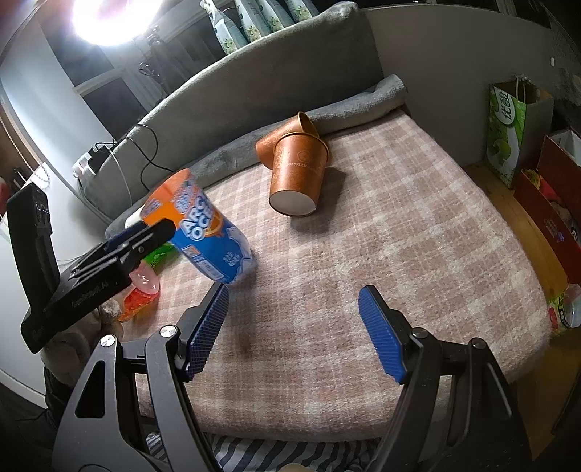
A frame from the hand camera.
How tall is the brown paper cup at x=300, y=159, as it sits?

~6.5 centimetres.

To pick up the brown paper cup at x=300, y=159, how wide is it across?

~5.7 centimetres.

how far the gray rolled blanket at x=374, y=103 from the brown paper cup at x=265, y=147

~18.5 centimetres.

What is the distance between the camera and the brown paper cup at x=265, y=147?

~31.3 centimetres.

